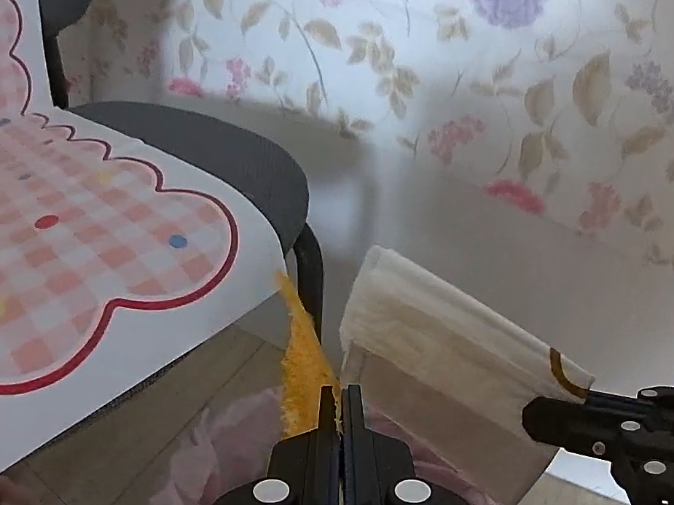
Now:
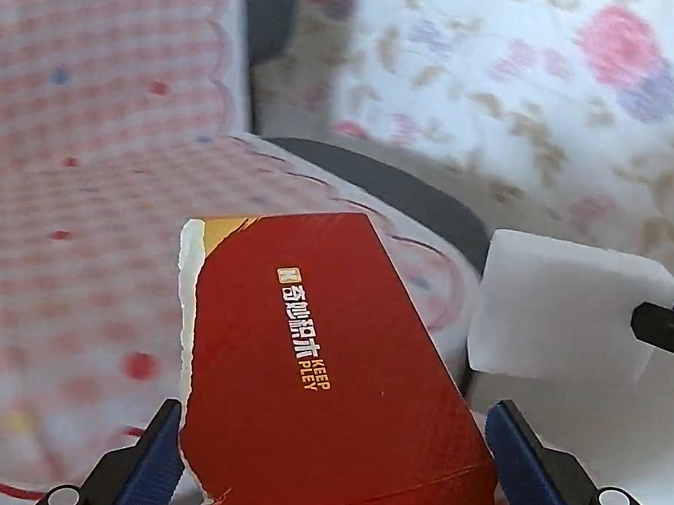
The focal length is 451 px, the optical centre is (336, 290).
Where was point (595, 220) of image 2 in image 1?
[460, 145]
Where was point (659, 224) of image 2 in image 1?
[538, 140]
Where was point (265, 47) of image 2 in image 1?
[68, 11]
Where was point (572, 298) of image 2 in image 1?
moved
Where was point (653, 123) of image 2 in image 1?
[517, 27]
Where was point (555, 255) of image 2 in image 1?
moved
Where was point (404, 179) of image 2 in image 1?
[202, 123]
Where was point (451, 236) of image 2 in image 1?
[240, 177]
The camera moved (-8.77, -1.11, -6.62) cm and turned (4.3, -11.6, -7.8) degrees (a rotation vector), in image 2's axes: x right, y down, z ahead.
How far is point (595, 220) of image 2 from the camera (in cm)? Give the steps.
In image 1: (460, 145)
Lens distortion: too large to triangulate
Estimated depth ≈ 52.7 cm
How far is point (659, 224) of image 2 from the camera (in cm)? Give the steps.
In image 1: (538, 140)
Lens distortion: too large to triangulate
Estimated depth ≈ 46.6 cm
